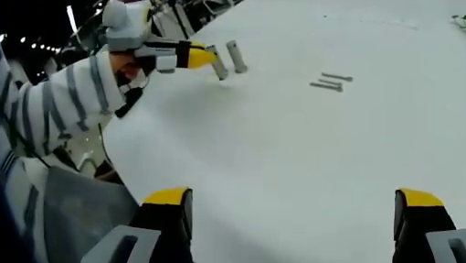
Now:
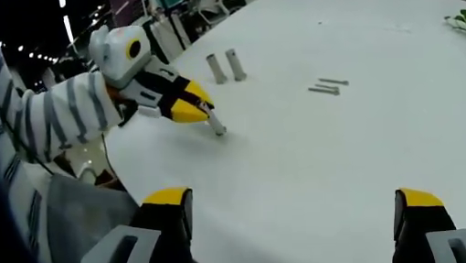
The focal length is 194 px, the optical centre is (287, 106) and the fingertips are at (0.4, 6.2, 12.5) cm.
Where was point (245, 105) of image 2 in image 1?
[246, 98]
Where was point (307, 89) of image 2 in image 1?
[309, 84]
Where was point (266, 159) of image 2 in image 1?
[266, 155]
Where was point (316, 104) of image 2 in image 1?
[319, 99]
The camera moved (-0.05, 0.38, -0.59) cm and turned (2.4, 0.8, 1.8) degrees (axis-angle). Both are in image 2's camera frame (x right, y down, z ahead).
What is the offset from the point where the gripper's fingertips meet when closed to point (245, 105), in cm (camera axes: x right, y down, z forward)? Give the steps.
In image 1: (246, 98)
Lens distortion: small
With the camera's turn undone = (246, 98) rotated by (-2.4, -0.8, -1.8) degrees = (243, 107)
Disparity in x = 243 − 245 = -2 px, too small to triangulate
Estimated depth ≈ 32.3 cm
Right of the camera = (x − centre x) × depth / focal length = (245 − 287) × 32.3 / 194 = -7.0 cm
Down from the camera = (y − centre y) × depth / focal length = (105 − 106) × 32.3 / 194 = -0.2 cm
Offset = (right, down, depth) − fingertips = (-7.0, -0.2, 32.3) − (0.4, 6.2, 12.5) = (-7.4, -6.4, 19.8) cm
Is that point where the fingertips would close? no
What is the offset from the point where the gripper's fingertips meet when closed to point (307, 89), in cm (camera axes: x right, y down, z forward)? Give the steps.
In image 1: (309, 84)
Lens distortion: small
With the camera's turn undone = (309, 84) rotated by (-2.4, -0.8, -1.8) degrees = (306, 92)
Disparity in y = 92 − 89 = 3 px, too small to triangulate
Estimated depth ≈ 31.8 cm
Right of the camera = (x − centre x) × depth / focal length = (307 − 287) × 31.8 / 194 = 3.3 cm
Down from the camera = (y − centre y) × depth / focal length = (89 − 106) × 31.8 / 194 = -2.8 cm
Offset = (right, down, depth) − fingertips = (3.3, -2.8, 31.8) − (0.4, 6.2, 12.5) = (2.9, -9.0, 19.3) cm
Is that point where the fingertips would close? no
